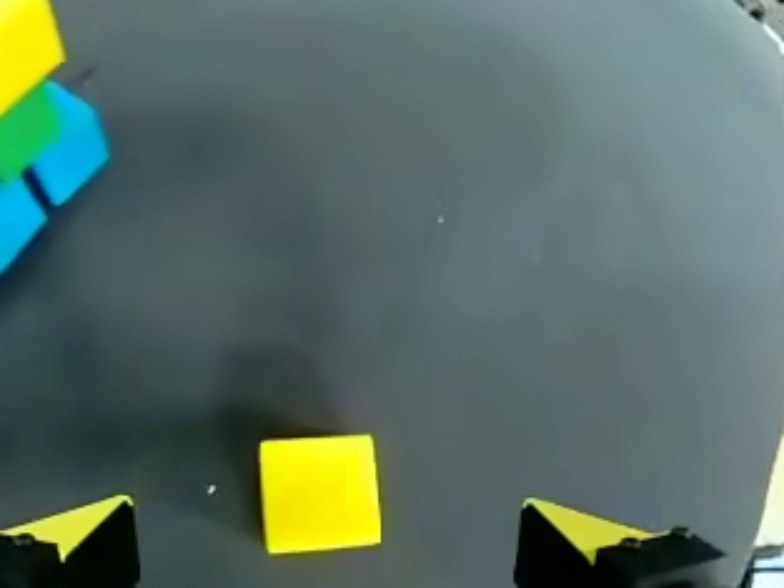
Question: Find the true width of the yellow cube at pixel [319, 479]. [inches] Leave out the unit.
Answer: 1.2

